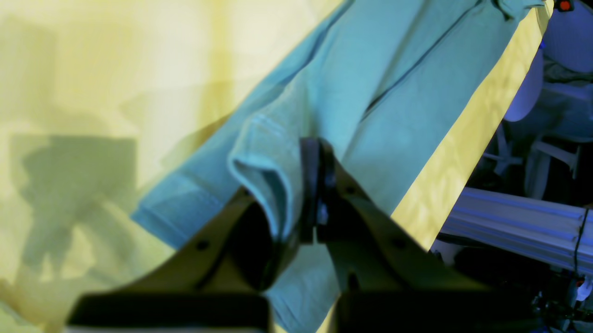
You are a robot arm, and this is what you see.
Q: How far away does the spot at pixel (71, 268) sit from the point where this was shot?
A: approx. 11.7 centimeters
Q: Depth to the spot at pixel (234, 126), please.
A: approx. 14.8 centimeters
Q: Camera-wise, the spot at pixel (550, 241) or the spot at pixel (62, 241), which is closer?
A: the spot at pixel (62, 241)
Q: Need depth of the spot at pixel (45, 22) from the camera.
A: approx. 10.2 centimeters
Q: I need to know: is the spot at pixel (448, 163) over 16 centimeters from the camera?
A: yes
